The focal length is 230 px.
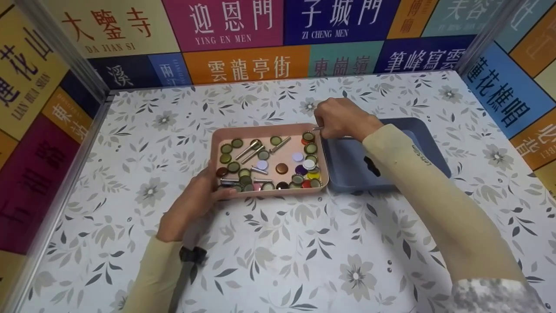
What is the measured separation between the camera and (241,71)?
74.6 cm

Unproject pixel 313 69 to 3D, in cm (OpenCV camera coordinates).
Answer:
(13.4, -29.8, 75.3)

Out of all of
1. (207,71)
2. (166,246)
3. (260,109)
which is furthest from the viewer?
(207,71)

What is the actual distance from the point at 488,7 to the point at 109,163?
109.4cm

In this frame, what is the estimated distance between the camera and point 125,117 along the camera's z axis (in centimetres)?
67.0

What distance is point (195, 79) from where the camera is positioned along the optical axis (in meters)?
0.76

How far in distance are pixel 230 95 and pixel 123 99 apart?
13.11 inches

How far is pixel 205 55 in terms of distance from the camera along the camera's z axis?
0.70m

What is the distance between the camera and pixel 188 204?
40.8 centimetres

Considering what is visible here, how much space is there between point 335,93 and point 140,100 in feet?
1.98

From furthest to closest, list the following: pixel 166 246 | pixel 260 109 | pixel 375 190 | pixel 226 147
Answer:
pixel 260 109 → pixel 226 147 → pixel 375 190 → pixel 166 246

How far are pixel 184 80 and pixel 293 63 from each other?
36.3 cm

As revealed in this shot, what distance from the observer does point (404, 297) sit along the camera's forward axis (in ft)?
1.35

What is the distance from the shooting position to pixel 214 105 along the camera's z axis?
2.243 ft

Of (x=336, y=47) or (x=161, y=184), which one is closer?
(x=161, y=184)

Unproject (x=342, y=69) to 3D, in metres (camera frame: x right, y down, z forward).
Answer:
(0.233, -0.303, 0.764)

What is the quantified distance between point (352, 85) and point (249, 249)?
0.57 metres

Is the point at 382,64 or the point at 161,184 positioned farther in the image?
the point at 382,64

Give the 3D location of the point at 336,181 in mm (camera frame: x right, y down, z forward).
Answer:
(150, 51, 536)

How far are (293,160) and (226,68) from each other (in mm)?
392

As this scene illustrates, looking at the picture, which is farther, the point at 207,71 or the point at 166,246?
the point at 207,71

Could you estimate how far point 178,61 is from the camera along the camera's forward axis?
711mm

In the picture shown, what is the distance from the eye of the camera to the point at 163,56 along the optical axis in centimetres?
69.3
